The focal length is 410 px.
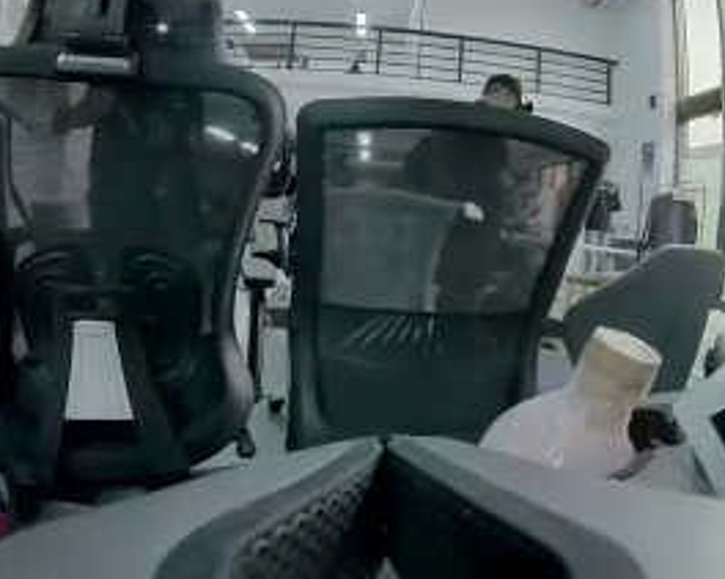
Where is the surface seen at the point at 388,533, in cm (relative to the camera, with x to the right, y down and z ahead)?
(0.7, 6.7, 10.6)

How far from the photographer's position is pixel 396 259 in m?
0.643

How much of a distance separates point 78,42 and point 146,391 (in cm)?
49.5

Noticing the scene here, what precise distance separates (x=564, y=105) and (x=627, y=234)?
6.709ft

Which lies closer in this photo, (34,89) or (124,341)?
(34,89)

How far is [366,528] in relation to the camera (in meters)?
0.100

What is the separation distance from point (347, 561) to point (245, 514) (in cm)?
3.5

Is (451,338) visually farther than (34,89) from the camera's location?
Yes

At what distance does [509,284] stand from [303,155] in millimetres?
405

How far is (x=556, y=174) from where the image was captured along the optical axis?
0.571 metres

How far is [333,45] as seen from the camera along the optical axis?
523.7 cm

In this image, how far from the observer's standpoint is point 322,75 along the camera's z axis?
518.5 cm

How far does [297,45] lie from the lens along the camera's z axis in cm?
521.7

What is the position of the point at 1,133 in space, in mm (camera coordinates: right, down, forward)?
(-501, -203, 441)

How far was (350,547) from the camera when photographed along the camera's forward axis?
0.306 feet

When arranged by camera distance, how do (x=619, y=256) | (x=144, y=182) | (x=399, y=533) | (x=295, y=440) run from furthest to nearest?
(x=619, y=256)
(x=295, y=440)
(x=144, y=182)
(x=399, y=533)

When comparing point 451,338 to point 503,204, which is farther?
point 451,338

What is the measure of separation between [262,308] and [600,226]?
479.3 cm

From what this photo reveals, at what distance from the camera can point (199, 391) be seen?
0.701 m

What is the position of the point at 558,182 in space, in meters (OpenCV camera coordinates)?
(0.300, -0.160, 0.581)

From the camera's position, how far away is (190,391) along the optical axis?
69.8 cm

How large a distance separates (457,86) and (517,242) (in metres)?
5.419

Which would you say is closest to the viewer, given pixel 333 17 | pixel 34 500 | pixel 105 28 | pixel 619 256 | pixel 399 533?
pixel 399 533
